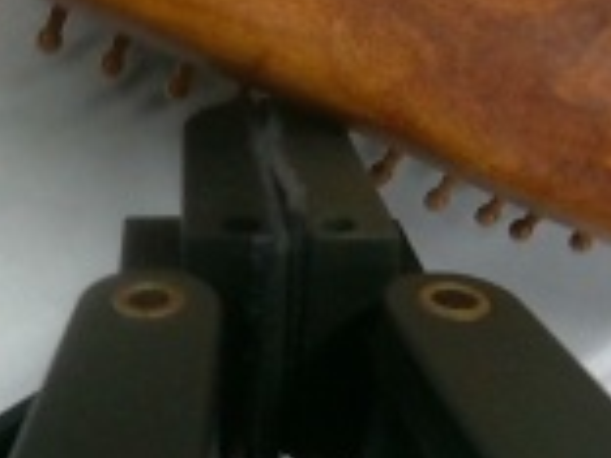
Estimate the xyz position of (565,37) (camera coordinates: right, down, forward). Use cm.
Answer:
(2.6, -1.9, 9.1)

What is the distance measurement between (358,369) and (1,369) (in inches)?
2.08

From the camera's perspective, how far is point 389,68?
88 millimetres

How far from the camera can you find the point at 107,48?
0.118 m

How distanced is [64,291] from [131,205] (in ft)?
0.050

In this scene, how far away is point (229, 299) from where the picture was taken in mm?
86

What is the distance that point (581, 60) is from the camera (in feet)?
0.305

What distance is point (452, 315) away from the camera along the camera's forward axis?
8.1 cm

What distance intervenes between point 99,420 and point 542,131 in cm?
6.2

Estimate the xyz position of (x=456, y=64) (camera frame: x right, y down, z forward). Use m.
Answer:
(0.015, -0.017, 0.089)

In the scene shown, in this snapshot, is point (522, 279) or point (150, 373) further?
point (522, 279)

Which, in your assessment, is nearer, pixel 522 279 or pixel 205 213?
pixel 205 213

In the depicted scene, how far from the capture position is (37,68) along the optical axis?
11.7 centimetres

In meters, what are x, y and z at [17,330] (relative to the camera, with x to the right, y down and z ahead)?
(-0.040, 0.014, 0.113)

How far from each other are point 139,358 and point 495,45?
4.8cm

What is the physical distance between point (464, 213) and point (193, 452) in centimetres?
7.5

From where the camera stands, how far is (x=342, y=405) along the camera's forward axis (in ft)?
0.292

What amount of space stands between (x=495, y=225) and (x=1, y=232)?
0.071 meters

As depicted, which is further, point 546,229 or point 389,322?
point 546,229

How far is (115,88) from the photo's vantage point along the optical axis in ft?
0.393

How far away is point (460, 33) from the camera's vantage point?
89 mm
